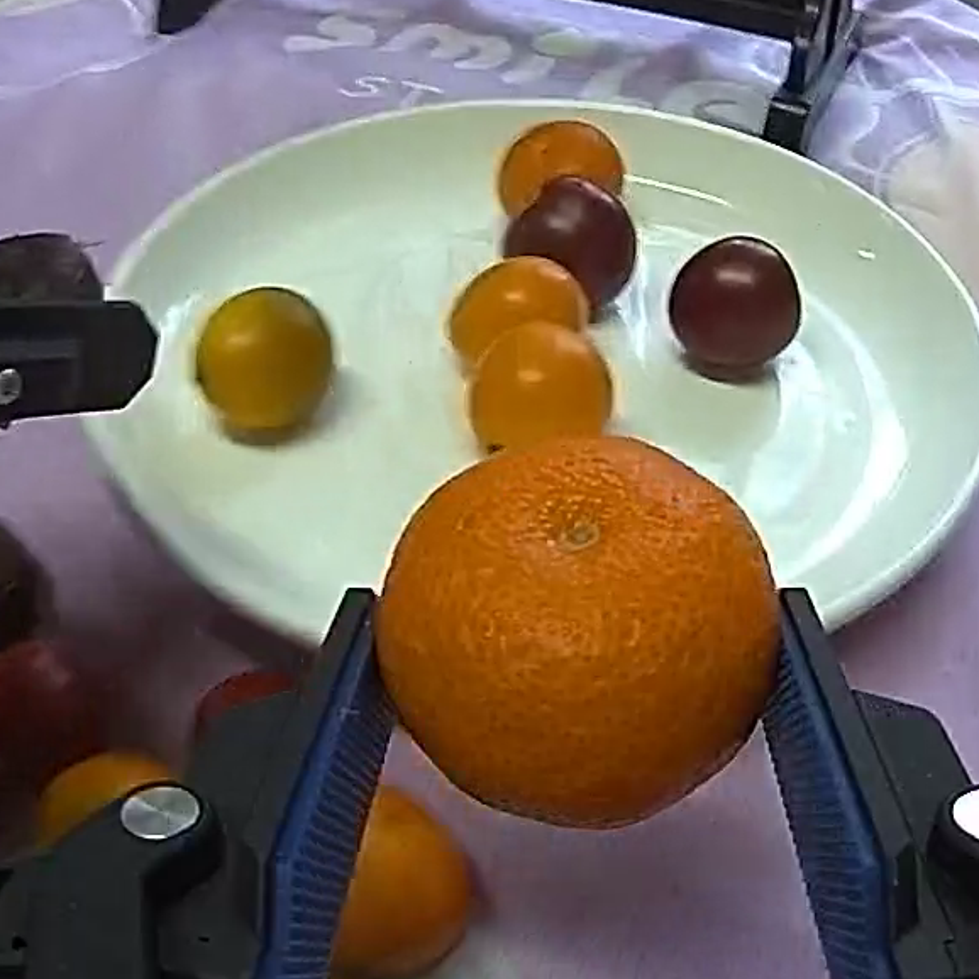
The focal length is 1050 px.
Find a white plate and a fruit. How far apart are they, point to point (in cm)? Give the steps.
White plate: at (851, 456), depth ≈ 28.3 cm
Fruit: at (578, 617), depth ≈ 10.1 cm
Gap across the image ≈ 7.5 cm
Depth gap = 28.3 - 10.1 = 18.2 cm
Straight-line distance = √(gap across the image² + depth gap²) = √(7.5² + 18.2²) = 19.7 cm
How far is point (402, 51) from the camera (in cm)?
48.6
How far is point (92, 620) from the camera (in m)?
0.232
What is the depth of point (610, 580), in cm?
10.3
